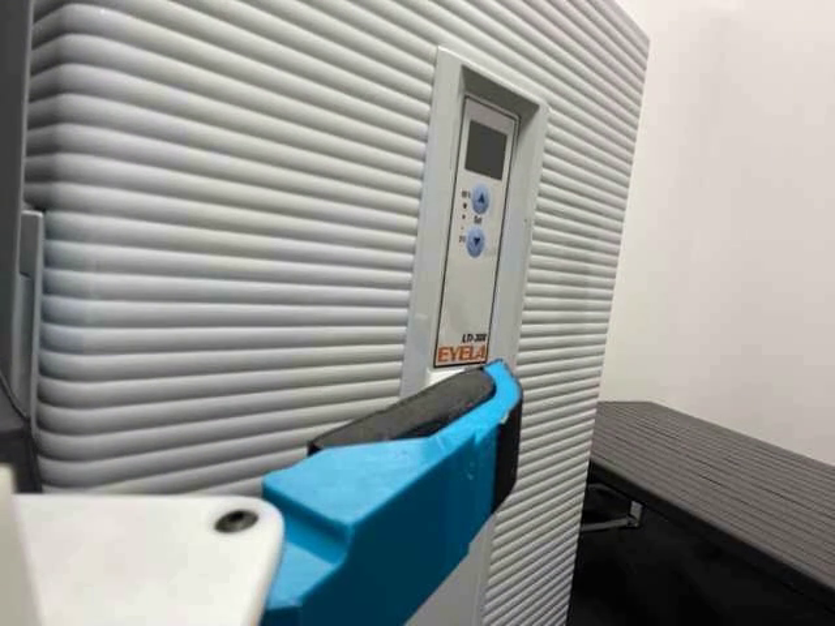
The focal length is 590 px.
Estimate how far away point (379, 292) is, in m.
0.22
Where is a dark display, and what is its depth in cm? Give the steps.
Pixel: (485, 144)
Endpoints: (483, 174), (489, 126)
Size in the image = √((489 − 483)² + (174 − 126)²) = 48 px
Real size ≈ 2.1 cm
Depth = focal length × real size / size in the image = 590 × 2.1 / 48 = 25.8 cm
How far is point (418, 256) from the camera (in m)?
0.24
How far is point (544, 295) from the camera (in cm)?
31.0
